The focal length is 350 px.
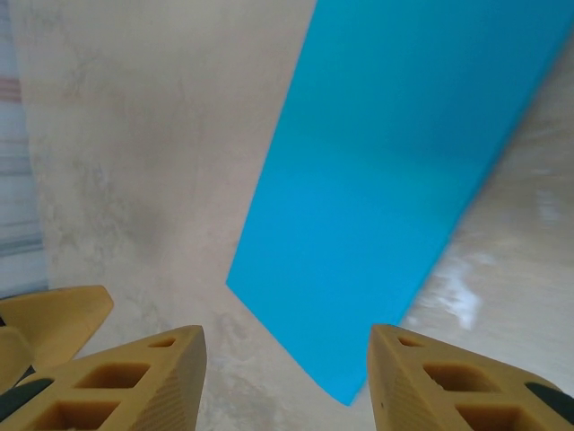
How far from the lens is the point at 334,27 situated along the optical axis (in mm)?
152

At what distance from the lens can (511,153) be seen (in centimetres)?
11.7

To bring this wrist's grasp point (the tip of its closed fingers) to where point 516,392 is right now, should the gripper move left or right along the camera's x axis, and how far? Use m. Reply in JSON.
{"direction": "right", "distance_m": 0.039}

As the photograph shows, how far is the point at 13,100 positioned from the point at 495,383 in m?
0.623

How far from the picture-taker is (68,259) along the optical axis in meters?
0.431

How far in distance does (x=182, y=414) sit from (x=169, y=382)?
0.013m

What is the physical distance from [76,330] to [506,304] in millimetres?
227

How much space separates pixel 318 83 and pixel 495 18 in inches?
2.78

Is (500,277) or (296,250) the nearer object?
(500,277)

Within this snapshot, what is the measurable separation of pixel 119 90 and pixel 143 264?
0.146 m

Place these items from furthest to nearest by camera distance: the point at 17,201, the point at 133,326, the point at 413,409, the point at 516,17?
the point at 17,201 → the point at 133,326 → the point at 516,17 → the point at 413,409

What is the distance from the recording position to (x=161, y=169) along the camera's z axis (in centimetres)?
26.1

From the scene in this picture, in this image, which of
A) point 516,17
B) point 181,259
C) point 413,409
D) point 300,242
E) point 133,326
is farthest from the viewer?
point 133,326

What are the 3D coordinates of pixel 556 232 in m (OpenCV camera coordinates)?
(0.087, 0.006, 0.112)

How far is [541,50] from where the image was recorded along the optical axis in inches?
4.24

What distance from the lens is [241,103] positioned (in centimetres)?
19.7

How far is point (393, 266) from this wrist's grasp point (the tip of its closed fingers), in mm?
70

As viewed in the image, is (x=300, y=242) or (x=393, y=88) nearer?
(x=393, y=88)

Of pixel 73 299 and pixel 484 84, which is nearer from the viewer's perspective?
pixel 484 84

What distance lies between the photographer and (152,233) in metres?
0.283

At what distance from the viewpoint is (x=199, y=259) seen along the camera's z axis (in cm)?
24.5

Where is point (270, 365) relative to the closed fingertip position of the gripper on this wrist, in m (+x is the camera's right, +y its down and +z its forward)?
(-0.009, 0.057, 0.117)

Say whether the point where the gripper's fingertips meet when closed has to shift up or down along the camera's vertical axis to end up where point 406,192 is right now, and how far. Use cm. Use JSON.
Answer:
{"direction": "up", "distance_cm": 4.2}

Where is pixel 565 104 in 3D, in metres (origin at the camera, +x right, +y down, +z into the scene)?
(0.085, -0.033, 0.106)

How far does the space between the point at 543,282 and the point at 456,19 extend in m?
0.094

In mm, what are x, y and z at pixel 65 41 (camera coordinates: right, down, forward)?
(-219, -170, 348)

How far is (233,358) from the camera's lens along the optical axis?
0.235m
